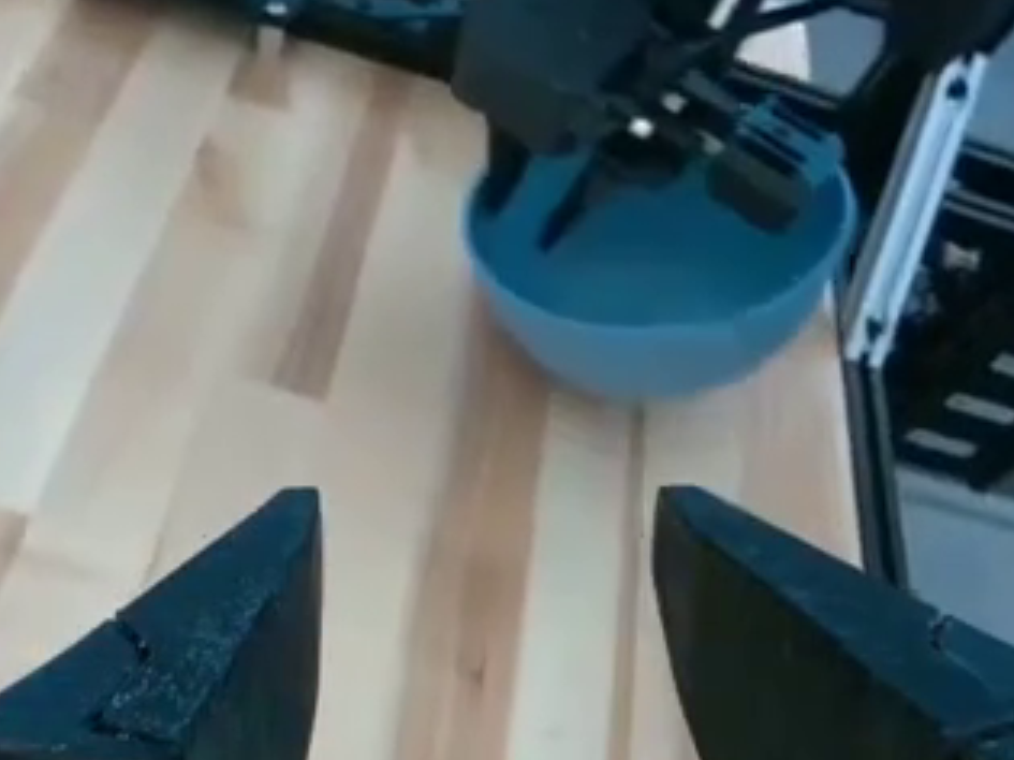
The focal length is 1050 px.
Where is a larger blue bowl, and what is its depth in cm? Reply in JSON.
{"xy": [667, 294], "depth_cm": 45.7}
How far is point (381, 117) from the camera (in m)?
0.521
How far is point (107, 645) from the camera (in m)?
0.070
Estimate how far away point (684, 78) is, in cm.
34.5
